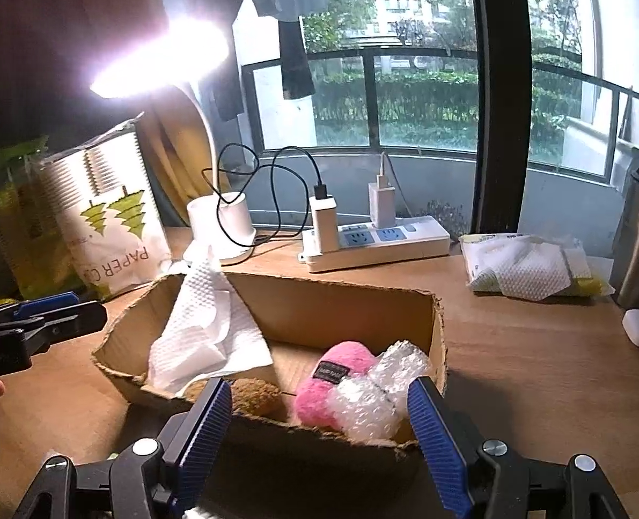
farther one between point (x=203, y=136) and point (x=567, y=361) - point (x=203, y=136)
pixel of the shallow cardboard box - (x=324, y=309)
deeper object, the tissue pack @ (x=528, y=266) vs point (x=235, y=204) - point (x=235, y=204)
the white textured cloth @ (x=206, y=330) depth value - 270 mm
